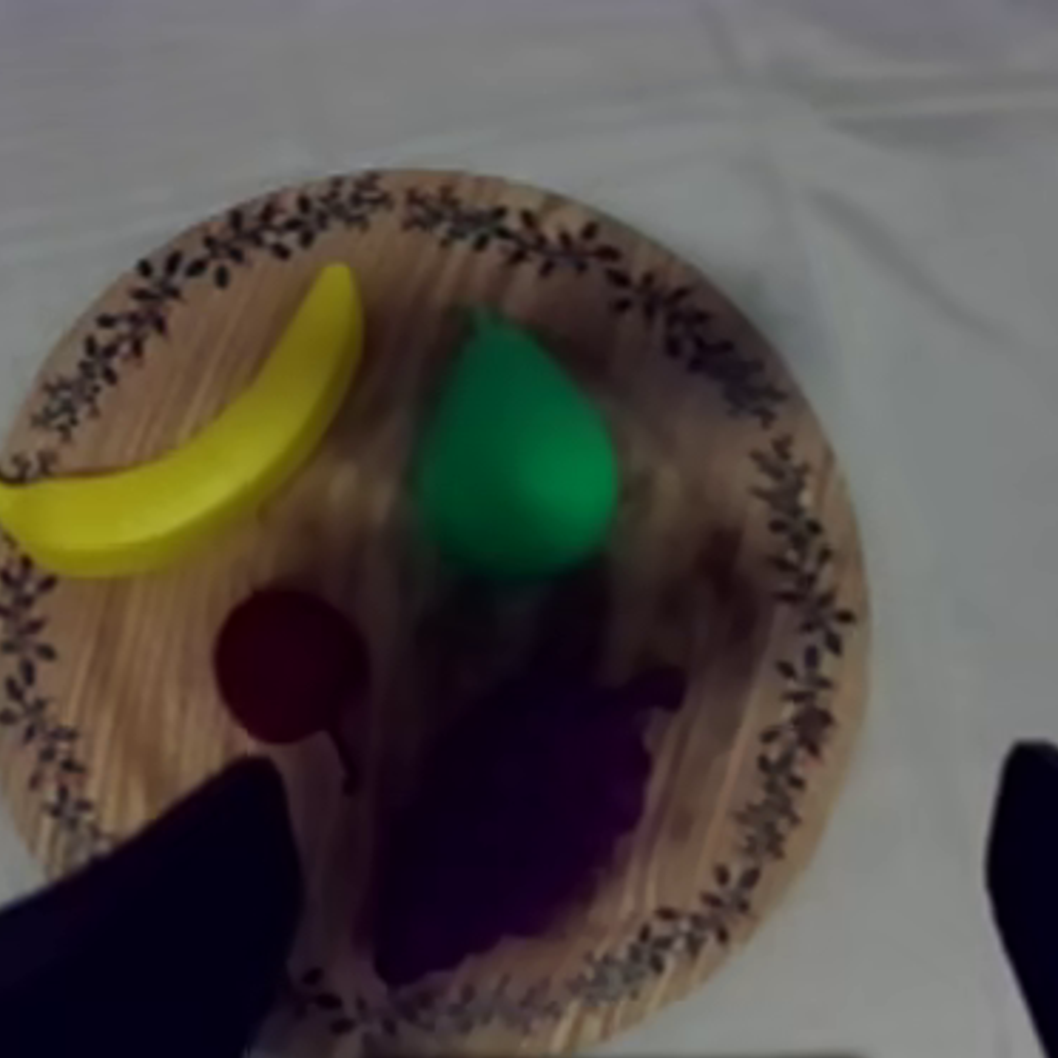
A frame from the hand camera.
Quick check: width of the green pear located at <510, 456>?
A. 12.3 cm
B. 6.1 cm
B.
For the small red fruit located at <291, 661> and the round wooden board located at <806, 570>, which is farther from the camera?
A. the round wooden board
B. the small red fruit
A.
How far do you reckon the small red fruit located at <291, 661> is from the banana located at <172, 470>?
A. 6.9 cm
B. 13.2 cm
A.
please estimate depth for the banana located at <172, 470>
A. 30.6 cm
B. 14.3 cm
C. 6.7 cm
A.
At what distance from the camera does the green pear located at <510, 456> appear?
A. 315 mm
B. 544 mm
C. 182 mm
A.
